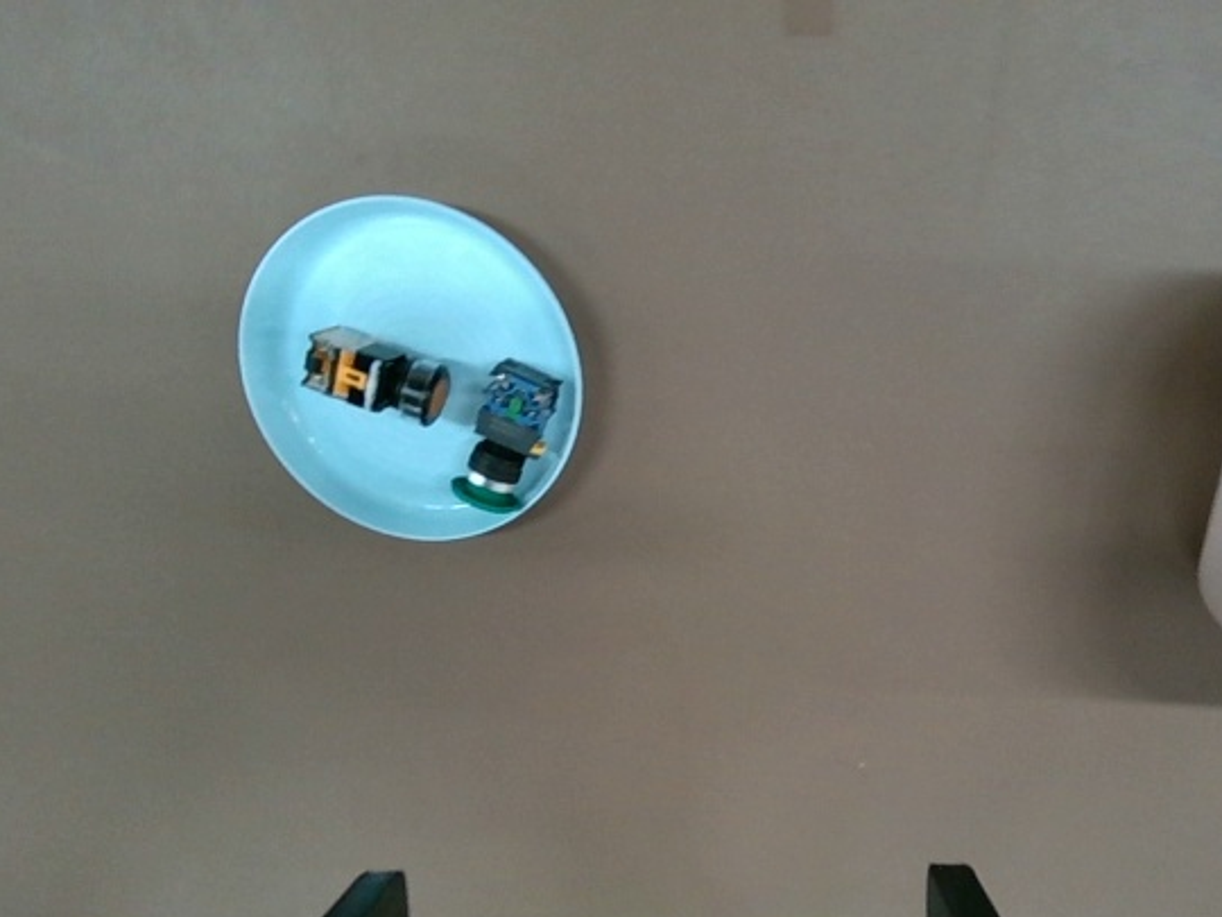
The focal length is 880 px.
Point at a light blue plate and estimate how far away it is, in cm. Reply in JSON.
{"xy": [401, 270], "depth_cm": 46.3}
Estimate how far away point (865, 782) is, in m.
0.581
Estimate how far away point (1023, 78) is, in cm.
42.0
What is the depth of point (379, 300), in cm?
47.0
